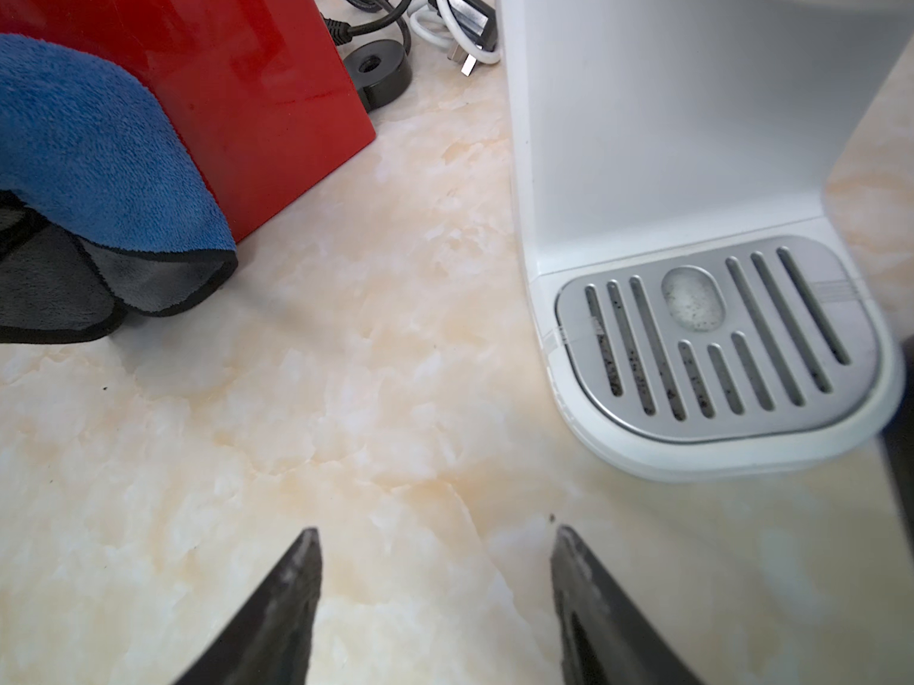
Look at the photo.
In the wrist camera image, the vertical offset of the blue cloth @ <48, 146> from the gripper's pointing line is 76 mm up.
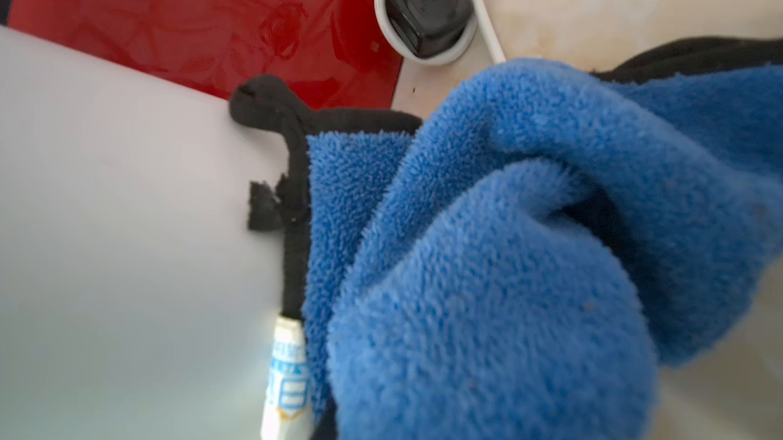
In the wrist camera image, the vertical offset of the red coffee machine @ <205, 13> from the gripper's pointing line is 94 mm up.
